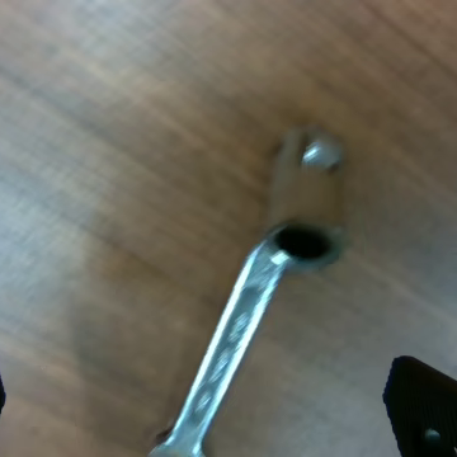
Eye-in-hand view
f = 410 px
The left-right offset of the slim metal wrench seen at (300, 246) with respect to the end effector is 2.1 cm right.
